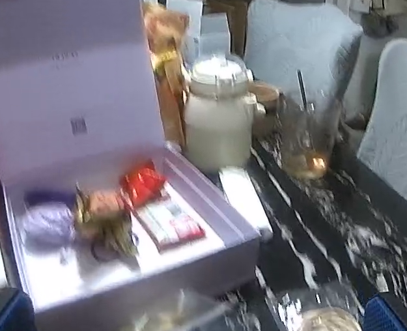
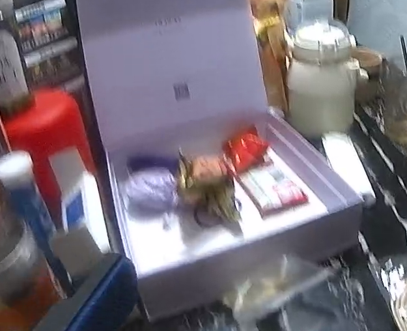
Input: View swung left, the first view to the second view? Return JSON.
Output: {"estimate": "yes"}
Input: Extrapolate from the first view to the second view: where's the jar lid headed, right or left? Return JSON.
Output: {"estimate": "right"}
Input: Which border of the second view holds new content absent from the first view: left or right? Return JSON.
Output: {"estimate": "left"}
